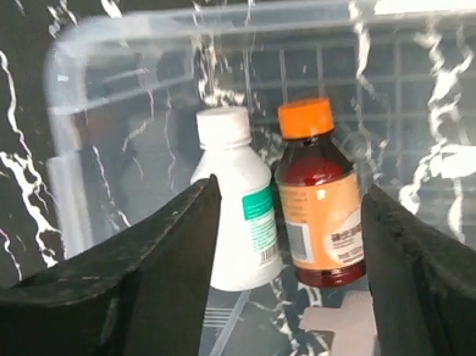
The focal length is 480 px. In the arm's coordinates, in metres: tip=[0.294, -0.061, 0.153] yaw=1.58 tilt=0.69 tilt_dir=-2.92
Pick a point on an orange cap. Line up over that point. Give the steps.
Orange cap: pixel (304, 118)
Where the gripper would land: (326, 128)
Gap right in the picture: about -0.011 m
Gap up in the picture: about 0.005 m
Picture right, in the arm's axes = (cos(yaw), sin(yaw)) = (cos(1.58), sin(1.58)) = (-0.009, 1.000)
Picture up, in the arm's axes = (-sin(yaw), cos(yaw)) = (-1.000, -0.009)
Move = gap right * picture right + gap up * picture up = -0.011 * (-0.009, 1.000) + 0.005 * (-1.000, -0.009) = (-0.005, -0.011) m
Target = tip + move = (0.294, -0.061) + (-0.005, -0.011) = (0.289, -0.072) m
Length of the move = sqrt((-0.005)^2 + (-0.011)^2) = 0.012 m
Lined up before moving (within 0.02 m)? 0.012 < 0.02, so yes
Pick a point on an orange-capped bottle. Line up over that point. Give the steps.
Orange-capped bottle: pixel (315, 173)
Where the gripper would land: (326, 128)
Gap right in the picture: about -0.004 m
Gap up in the picture: about -0.022 m
Picture right, in the arm's axes = (cos(yaw), sin(yaw)) = (cos(1.58), sin(1.58)) = (-0.009, 1.000)
Picture up, in the arm's axes = (-sin(yaw), cos(yaw)) = (-1.000, -0.009)
Move = gap right * picture right + gap up * picture up = -0.004 * (-0.009, 1.000) + (-0.022) * (-1.000, -0.009) = (0.022, -0.004) m
Target = tip + move = (0.294, -0.061) + (0.022, -0.004) = (0.316, -0.065) m
Length of the move = sqrt(0.022^2 + (-0.004)^2) = 0.022 m
Lined up before moving (within 0.02 m)? 0.022 >= 0.02, so no
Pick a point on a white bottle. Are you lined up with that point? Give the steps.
White bottle: pixel (247, 261)
Where the gripper would land: (326, 128)
Gap right in the picture: about -0.042 m
Gap up in the picture: about -0.075 m
Picture right, in the arm's axes = (cos(yaw), sin(yaw)) = (cos(1.58), sin(1.58)) = (-0.009, 1.000)
Picture up, in the arm's axes = (-sin(yaw), cos(yaw)) = (-1.000, -0.009)
Move = gap right * picture right + gap up * picture up = -0.042 * (-0.009, 1.000) + (-0.075) * (-1.000, -0.009) = (0.075, -0.041) m
Target = tip + move = (0.294, -0.061) + (0.075, -0.041) = (0.369, -0.102) m
Length of the move = sqrt(0.075^2 + (-0.041)^2) = 0.085 m
Lined up (within 0.02 m)? 0.085 >= 0.02, so no
